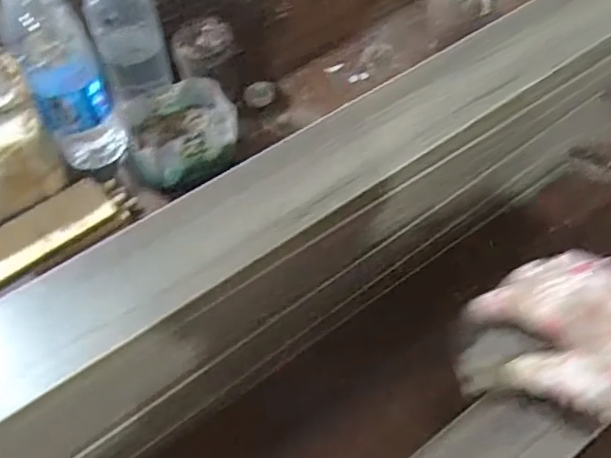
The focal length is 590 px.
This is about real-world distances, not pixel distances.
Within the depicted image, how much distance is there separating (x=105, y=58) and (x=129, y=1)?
0.059m

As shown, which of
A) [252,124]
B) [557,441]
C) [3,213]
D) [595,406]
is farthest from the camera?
[252,124]

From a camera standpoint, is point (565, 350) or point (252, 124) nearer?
point (565, 350)

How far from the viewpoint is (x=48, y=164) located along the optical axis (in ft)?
1.729

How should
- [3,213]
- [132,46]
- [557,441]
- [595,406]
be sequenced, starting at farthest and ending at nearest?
[132,46]
[3,213]
[557,441]
[595,406]

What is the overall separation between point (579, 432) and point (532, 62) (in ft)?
0.789

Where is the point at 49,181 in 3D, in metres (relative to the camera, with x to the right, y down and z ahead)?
(-0.236, -0.044, 0.531)

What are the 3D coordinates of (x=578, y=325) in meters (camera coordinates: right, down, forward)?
(0.150, 0.053, 0.328)

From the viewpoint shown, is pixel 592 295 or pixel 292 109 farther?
pixel 292 109

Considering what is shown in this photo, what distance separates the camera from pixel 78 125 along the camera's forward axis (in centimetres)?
55.5

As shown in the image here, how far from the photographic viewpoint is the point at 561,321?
334 mm

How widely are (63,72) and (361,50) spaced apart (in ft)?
1.135

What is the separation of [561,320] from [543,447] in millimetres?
99

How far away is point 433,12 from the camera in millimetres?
677

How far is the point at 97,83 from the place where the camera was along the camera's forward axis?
539mm

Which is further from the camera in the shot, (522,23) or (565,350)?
(522,23)

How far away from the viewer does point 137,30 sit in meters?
0.574

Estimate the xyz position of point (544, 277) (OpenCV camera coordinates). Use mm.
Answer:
(147, 30, 365)

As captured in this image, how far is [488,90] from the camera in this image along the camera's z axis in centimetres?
38.4

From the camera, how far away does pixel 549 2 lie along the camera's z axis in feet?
1.269

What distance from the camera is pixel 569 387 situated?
0.332 metres

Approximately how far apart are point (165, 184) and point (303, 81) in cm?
21.1

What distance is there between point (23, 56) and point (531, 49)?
411 mm
